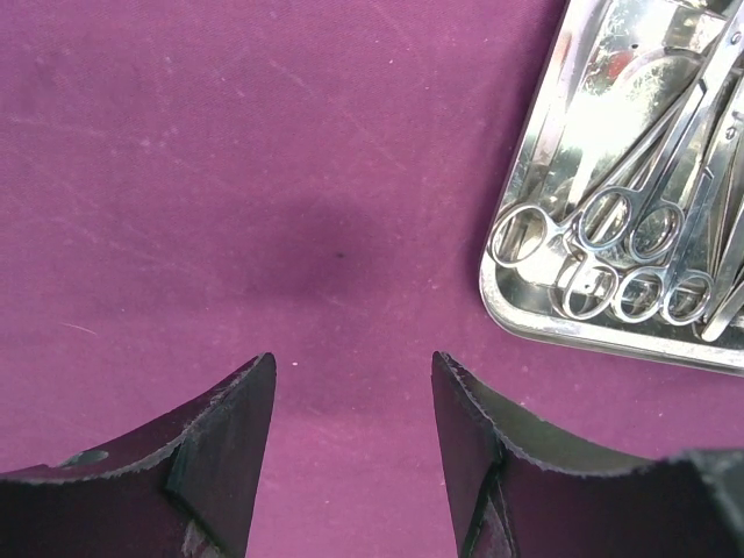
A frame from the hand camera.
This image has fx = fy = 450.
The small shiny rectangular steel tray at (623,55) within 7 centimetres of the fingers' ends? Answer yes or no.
no
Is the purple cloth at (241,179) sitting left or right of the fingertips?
left
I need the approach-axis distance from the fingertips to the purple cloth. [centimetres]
6.1
